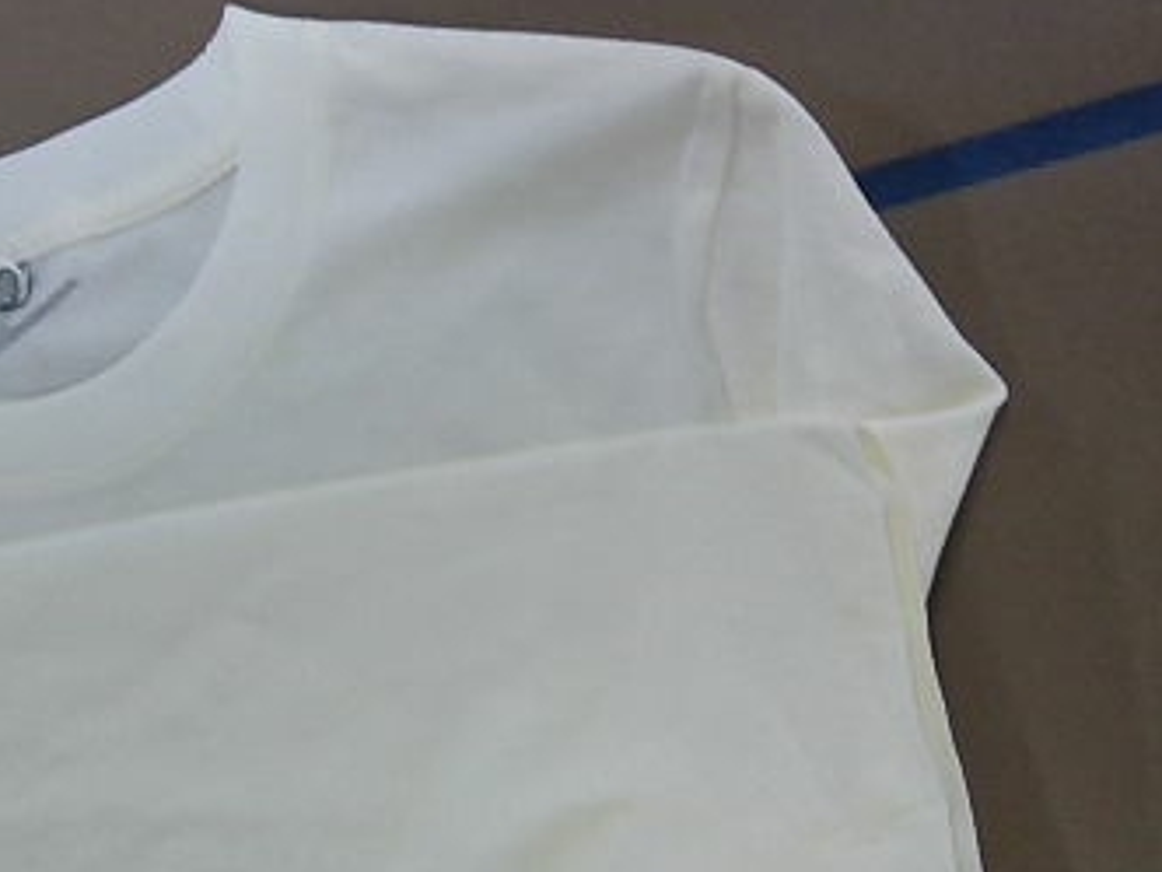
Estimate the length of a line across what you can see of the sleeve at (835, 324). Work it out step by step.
Actual span ~ 4.9 cm
Edge pixels: (732, 398), (912, 270)
Apparent span = sqrt((912 - 732)**2 + (398 - 270)**2) = 221 px
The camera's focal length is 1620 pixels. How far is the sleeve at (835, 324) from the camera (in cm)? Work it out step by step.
Distance from the camera = focal length * actual span / apparent span = 1620 * 4.9 / 221 = 35.9 cm
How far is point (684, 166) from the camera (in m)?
0.359
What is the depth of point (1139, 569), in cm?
33.5
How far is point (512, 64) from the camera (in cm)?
37.0
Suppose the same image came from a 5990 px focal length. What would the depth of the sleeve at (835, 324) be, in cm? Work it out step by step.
Distance from the camera = focal length * actual span / apparent span = 5990 * 4.9 / 221 = 132.8 cm
